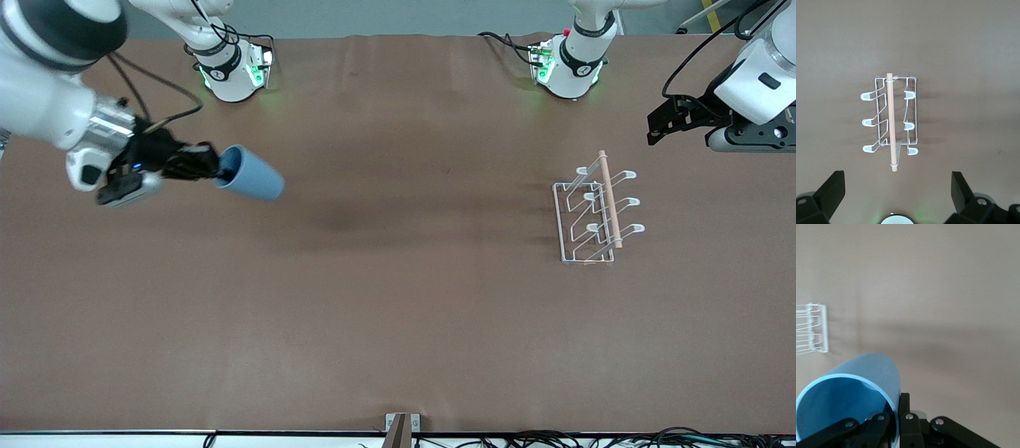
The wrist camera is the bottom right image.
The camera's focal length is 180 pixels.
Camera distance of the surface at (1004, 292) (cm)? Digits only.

44.9

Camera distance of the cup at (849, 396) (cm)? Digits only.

20.5

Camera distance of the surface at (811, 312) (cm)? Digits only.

91.9

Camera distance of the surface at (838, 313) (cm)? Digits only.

81.0

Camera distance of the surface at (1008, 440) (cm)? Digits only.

49.5

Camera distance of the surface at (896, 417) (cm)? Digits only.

12.7

